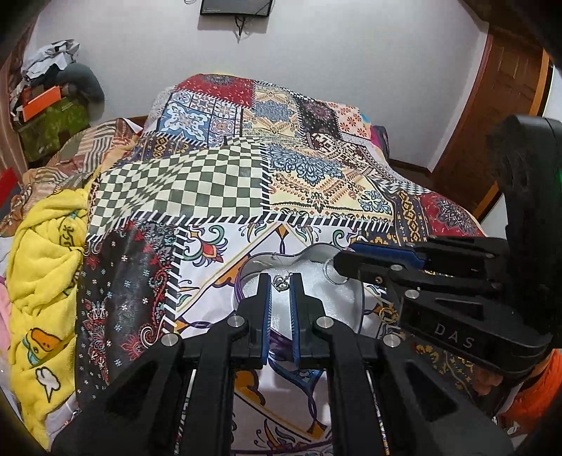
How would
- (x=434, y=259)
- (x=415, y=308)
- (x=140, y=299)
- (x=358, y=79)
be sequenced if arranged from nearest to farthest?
(x=415, y=308) < (x=434, y=259) < (x=140, y=299) < (x=358, y=79)

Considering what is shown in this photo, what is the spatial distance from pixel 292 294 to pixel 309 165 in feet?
0.713

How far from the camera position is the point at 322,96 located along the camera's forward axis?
128.9 centimetres

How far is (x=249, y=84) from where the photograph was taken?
1.992 feet

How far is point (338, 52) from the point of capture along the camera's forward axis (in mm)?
1034

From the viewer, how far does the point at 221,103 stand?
0.517 metres

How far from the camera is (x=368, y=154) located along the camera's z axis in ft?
2.023

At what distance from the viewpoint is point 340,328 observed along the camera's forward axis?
0.242 feet

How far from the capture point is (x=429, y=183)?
1.800 metres

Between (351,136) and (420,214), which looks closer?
(420,214)

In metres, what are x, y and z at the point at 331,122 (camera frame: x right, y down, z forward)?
(0.162, -0.336, 0.632)

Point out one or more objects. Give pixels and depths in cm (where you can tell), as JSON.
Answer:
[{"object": "patchwork bedspread", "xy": [217, 182], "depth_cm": 23.1}, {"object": "small crown charm", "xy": [280, 279], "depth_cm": 16.5}, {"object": "heart-shaped tin", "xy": [318, 254], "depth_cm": 18.5}, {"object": "yellow blanket", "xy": [43, 267]}]

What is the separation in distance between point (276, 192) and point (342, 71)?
1408 millimetres

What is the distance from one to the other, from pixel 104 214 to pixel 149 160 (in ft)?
0.368

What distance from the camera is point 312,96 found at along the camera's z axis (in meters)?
1.283

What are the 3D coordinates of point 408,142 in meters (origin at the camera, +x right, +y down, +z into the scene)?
(1.170, -0.775, 1.639)

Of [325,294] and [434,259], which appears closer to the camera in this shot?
[434,259]

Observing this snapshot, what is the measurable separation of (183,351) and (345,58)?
1599 millimetres
